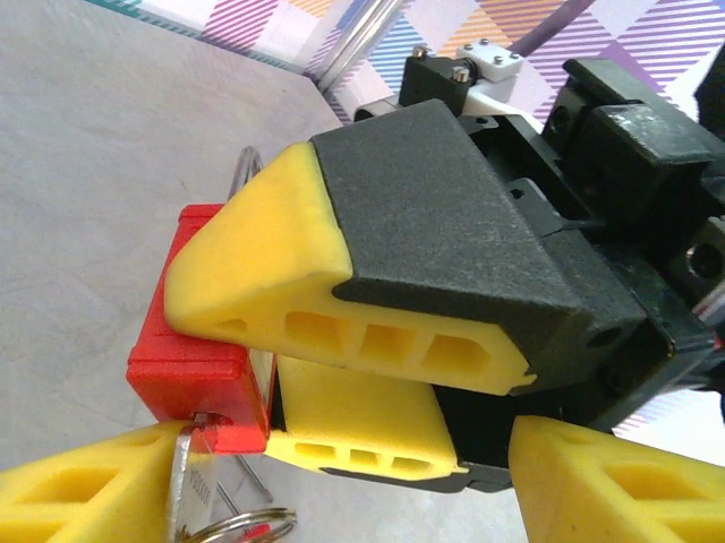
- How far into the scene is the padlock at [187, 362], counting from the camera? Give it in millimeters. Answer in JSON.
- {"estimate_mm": 75}
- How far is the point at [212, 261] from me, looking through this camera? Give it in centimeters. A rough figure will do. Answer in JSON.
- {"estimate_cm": 7}
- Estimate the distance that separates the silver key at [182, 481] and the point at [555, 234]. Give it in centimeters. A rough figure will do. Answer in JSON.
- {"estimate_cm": 8}
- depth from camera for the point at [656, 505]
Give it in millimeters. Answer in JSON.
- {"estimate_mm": 60}
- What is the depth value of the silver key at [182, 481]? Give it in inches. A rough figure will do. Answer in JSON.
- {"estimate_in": 3}
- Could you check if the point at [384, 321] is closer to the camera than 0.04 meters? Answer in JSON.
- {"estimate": false}
